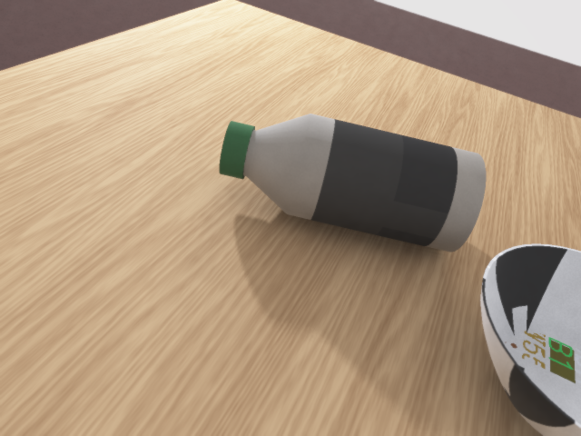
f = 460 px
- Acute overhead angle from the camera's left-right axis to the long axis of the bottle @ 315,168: 7 degrees
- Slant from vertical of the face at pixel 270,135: 55 degrees
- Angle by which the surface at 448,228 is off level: 89 degrees
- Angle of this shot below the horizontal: 38 degrees
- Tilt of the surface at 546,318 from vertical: 38 degrees
